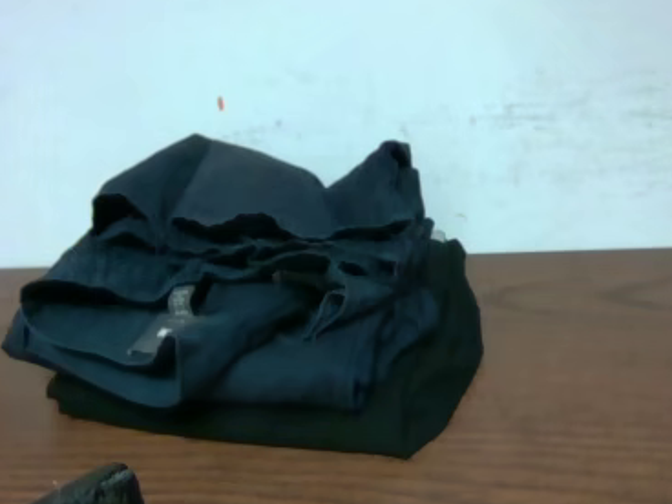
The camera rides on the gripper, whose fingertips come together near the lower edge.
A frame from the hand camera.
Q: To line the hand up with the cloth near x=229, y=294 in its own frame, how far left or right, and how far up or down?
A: The gripper should go 12.5 cm to the left and 10.3 cm down.
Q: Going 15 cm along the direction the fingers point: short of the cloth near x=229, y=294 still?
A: Yes.
